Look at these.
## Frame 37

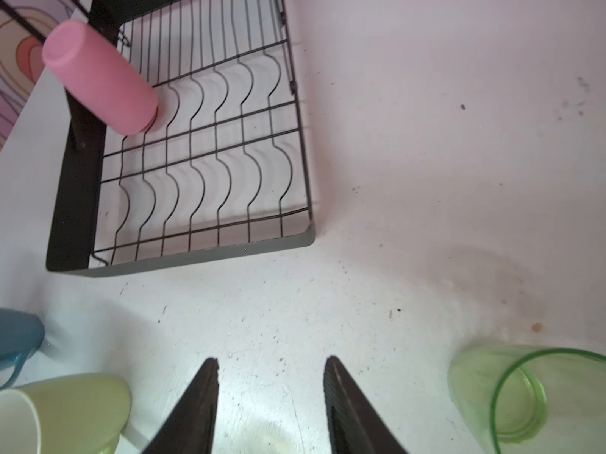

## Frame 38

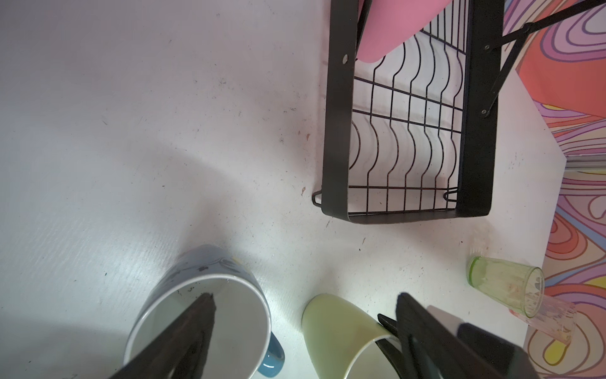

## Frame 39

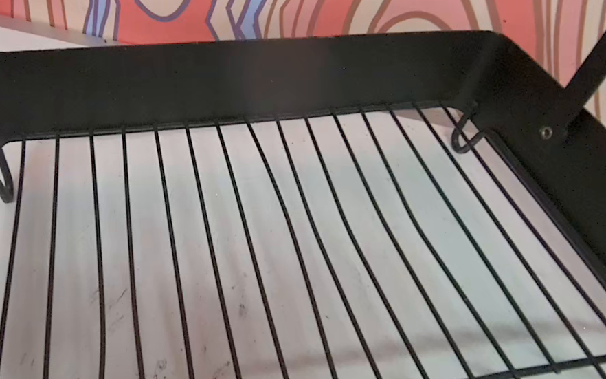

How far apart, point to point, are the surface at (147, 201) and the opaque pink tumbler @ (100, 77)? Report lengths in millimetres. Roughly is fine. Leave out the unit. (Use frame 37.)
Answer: 136
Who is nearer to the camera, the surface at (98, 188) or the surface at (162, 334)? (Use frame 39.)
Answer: surface at (162, 334)
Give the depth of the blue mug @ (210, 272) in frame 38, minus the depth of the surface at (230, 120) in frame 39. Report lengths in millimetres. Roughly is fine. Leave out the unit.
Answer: -132
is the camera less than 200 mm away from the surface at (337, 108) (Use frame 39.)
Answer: no
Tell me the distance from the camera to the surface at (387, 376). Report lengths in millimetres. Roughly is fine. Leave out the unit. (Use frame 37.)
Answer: 242
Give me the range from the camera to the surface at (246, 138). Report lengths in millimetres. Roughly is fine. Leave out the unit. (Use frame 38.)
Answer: 233
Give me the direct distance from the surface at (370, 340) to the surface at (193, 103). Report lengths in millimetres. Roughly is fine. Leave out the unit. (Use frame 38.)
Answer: 267
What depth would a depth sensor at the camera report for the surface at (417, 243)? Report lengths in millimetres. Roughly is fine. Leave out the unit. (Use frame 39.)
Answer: 237
